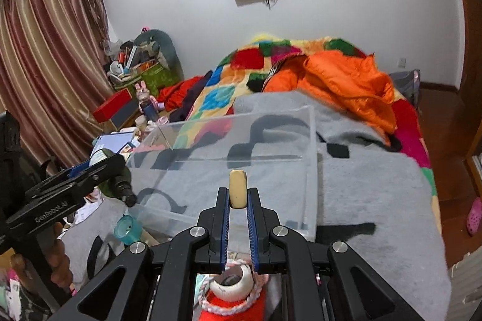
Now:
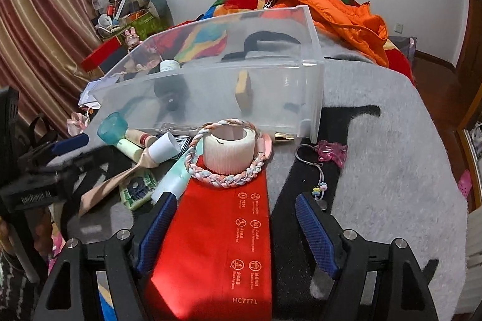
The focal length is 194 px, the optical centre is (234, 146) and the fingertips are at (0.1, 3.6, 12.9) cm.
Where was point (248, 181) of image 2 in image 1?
[249, 307]
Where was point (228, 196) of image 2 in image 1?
out of view
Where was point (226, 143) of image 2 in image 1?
[226, 289]
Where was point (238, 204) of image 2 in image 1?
out of view
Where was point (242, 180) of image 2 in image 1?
[244, 308]
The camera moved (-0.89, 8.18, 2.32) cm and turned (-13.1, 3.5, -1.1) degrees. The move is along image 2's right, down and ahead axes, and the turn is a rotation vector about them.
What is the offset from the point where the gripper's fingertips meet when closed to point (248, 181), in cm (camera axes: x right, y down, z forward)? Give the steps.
Same point in image 1: (249, 307)
Lens distortion: too large to triangulate
Estimated depth ≈ 13.0 cm
Right of the camera = (x − centre x) × depth ÷ focal length = (248 − 234) × 13.0 ÷ 194 = 0.9 cm
Down from the camera = (y − centre y) × depth ÷ focal length = (181 − 146) × 13.0 ÷ 194 = 2.3 cm
Offset = (right, down, depth) − fingertips = (0.9, 2.3, 13.0) − (0.1, 3.6, 12.9) = (0.8, -1.3, 0.1) cm
Between the fingers? maybe
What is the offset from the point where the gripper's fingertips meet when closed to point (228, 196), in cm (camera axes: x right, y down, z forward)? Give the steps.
Same point in image 1: out of view, so can't triangulate
Estimated depth ≈ 12.0 cm
Right of the camera = (x − centre x) × depth ÷ focal length = (228 − 234) × 12.0 ÷ 194 = -0.4 cm
Down from the camera = (y − centre y) × depth ÷ focal length = (196 − 146) × 12.0 ÷ 194 = 3.1 cm
Offset = (right, down, depth) − fingertips = (-0.4, 3.1, 12.0) − (0.1, 3.6, 12.9) = (-0.5, -0.5, -0.9) cm
Between the fingers? yes
